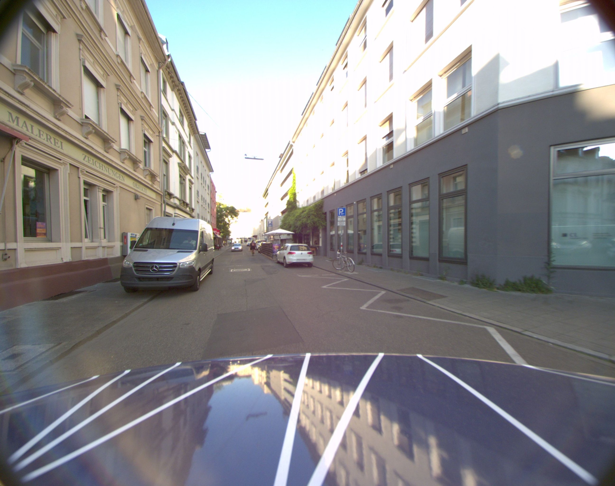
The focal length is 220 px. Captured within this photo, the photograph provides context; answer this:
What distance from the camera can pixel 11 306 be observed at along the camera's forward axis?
477cm

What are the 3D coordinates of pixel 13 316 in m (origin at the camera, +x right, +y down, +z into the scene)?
(-6.40, 1.55, 4.68)

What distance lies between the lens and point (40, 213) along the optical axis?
6205 millimetres

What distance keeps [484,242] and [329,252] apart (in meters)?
11.7

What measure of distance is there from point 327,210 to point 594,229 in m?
13.8

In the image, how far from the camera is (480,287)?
6450 mm

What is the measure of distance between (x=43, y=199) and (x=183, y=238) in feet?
11.9

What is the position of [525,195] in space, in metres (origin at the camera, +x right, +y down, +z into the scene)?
(5.72, -1.32, 5.70)

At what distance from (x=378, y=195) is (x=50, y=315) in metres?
12.1

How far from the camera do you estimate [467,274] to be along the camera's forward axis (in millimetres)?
6881

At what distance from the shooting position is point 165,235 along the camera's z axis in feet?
24.1

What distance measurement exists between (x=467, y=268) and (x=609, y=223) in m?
3.13

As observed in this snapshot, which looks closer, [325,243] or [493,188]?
[493,188]

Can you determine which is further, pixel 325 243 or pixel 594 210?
pixel 325 243

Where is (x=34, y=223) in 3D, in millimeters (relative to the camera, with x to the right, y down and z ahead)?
(-7800, -615, 6156)

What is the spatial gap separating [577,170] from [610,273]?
8.70 feet

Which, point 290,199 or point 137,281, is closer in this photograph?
point 137,281

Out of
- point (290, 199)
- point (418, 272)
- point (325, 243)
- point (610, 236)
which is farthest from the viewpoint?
point (290, 199)

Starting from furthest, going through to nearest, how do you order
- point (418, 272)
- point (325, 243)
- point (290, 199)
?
point (290, 199) → point (325, 243) → point (418, 272)

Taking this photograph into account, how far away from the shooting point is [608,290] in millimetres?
5107

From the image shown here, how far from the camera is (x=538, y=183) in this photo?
18.3 ft

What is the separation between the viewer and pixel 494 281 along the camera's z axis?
20.1 feet

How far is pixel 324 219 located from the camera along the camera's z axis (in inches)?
741
